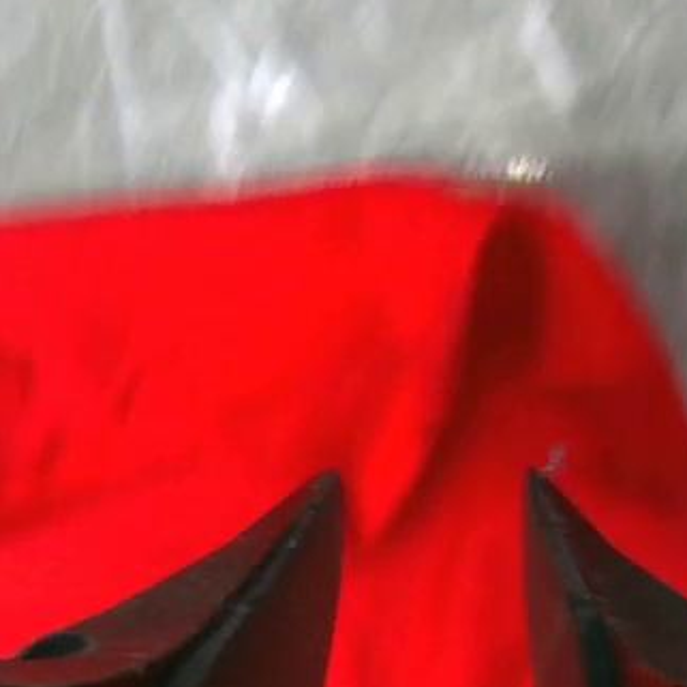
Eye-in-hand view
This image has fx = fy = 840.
The axial distance from the jaws to the cloth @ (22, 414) is 0.05 metres.
Measured against the claw, the cloth lies left.
